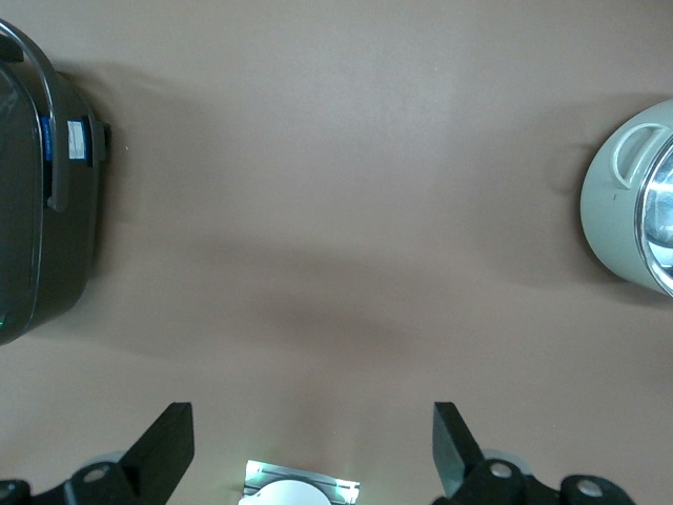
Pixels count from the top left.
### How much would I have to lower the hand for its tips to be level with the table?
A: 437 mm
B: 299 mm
A

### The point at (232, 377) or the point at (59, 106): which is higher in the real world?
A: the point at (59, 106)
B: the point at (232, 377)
A

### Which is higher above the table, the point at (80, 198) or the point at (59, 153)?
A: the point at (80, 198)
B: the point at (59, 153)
B

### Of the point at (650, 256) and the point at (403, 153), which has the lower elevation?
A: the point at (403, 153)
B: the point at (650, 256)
A

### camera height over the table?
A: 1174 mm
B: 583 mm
B

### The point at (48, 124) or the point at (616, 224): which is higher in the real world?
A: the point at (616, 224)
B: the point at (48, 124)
B

